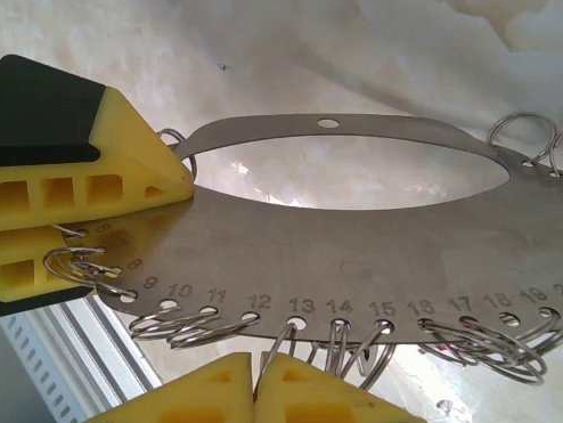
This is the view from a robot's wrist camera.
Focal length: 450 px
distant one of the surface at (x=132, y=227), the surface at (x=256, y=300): The surface at (x=132, y=227).
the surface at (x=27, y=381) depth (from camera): 36.4 centimeters.
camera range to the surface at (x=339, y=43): 20.5 centimeters.
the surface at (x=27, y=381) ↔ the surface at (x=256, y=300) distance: 35.4 centimeters.
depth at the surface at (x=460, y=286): 11.3 centimeters.
